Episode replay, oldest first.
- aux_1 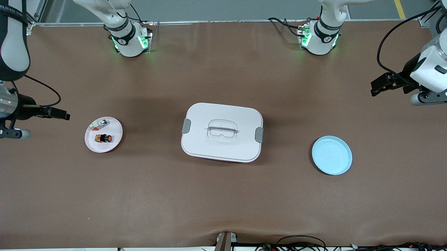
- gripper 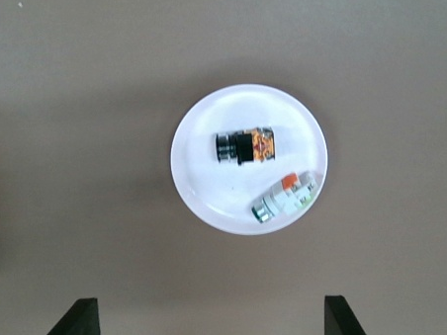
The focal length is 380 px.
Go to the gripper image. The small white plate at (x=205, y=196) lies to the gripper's left.
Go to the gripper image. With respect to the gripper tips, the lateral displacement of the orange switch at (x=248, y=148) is 2.7 cm to the right.
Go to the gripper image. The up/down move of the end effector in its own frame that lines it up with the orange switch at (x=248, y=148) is 4.6 cm up.
